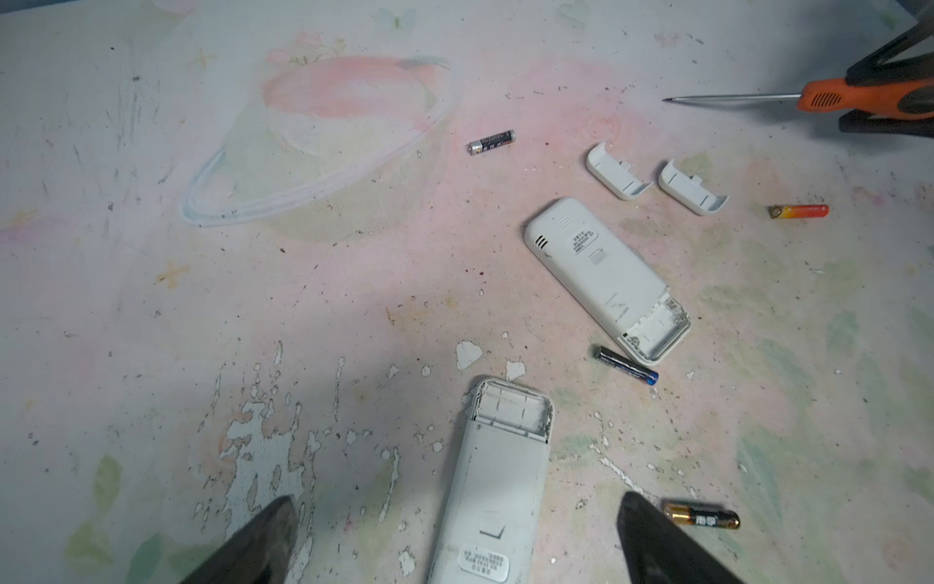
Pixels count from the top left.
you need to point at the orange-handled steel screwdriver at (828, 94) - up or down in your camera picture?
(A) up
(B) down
(A)
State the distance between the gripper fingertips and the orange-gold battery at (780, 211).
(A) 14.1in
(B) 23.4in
(A)
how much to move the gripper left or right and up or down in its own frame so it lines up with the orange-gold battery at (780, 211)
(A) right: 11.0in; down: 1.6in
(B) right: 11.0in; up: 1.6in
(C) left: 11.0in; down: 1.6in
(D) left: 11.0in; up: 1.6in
(B)
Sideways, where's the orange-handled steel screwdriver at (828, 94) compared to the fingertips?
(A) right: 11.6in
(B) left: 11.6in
(A)
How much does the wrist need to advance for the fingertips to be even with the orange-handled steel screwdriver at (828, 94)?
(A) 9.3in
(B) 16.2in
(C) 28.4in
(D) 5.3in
(A)
